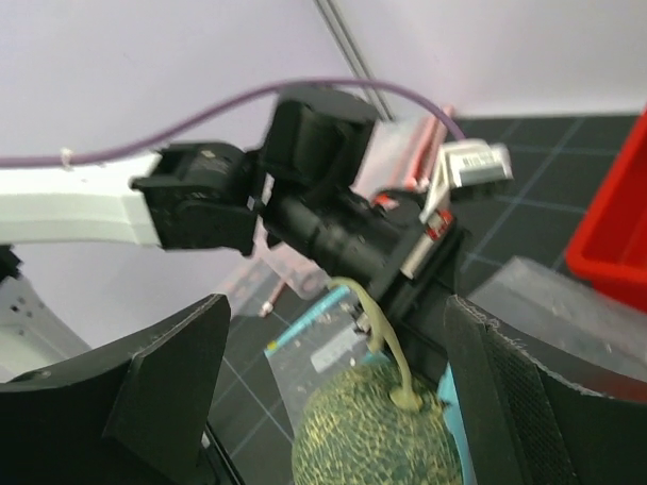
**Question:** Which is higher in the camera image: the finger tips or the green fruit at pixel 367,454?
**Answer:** the finger tips

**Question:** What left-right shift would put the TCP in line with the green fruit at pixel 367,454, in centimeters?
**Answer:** right 1.8

